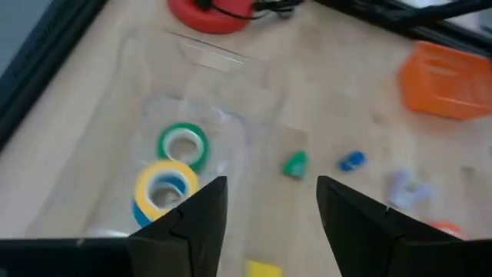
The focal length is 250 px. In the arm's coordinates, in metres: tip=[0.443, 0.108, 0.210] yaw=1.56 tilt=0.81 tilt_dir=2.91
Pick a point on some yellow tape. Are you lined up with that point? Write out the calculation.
Yellow tape: at (163, 168)
Where the gripper would land if lowered straight down: (217, 228)
Gap right in the image ≈ -0.064 m
Gap up in the image ≈ 0.051 m
Image right, in the arm's axes = (cos(yaw), sin(yaw)) = (cos(1.56), sin(1.56)) = (0.011, 1.000)
Image up, in the arm's axes = (-sin(yaw), cos(yaw)) = (-1.000, 0.011)
Move = gap right · image right + gap up · image up = -0.064 · (0.011, 1.000) + 0.051 · (-1.000, 0.011) = (-0.052, -0.063) m
Goal = tip + move = (0.443, 0.108) + (-0.052, -0.063) = (0.391, 0.045) m
Length of the move = √((-0.052)² + (-0.063)²) = 0.082 m
Lined up (within 0.02 m)? 0.082 ≥ 0.02, so no
